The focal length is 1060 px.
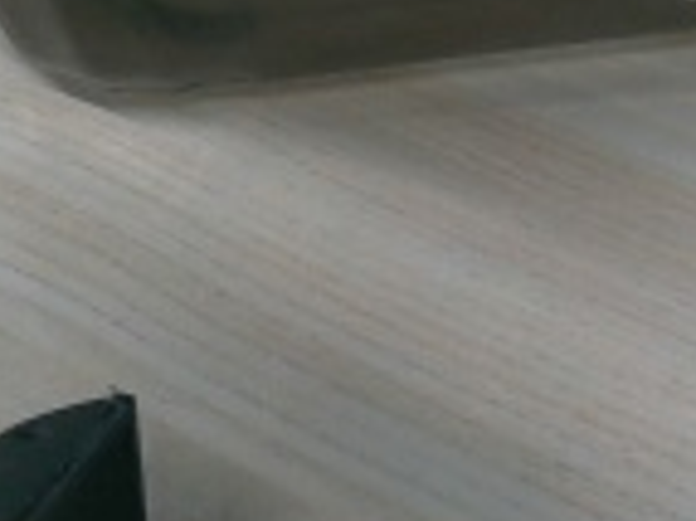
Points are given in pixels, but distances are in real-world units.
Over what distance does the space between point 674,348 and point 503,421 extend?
0.021 m

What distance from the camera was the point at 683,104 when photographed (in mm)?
134

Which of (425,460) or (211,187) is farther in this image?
(211,187)

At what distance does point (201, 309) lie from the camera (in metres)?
0.123

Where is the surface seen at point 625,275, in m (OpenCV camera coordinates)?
(0.032, 0.002, 0.120)

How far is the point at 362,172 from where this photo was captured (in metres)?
0.133

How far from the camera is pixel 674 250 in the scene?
121 millimetres

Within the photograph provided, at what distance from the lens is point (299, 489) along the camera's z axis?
109 millimetres

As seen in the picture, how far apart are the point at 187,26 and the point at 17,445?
0.064 meters

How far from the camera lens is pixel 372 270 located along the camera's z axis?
0.124 m

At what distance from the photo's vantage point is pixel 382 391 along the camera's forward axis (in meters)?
0.114

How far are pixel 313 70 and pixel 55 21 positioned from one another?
0.101 feet

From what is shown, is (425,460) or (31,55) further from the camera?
(31,55)

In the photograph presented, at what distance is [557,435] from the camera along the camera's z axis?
109 millimetres

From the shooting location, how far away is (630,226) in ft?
0.407

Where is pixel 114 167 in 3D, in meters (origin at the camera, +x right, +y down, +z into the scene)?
(-0.028, -0.011, 0.137)

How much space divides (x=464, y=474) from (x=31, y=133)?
72 millimetres

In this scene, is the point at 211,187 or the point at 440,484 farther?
the point at 211,187

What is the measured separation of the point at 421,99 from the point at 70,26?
4.3 cm

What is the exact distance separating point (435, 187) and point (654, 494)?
4.6cm

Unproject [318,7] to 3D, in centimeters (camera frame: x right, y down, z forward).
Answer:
(-0.3, -2.9, 13.0)
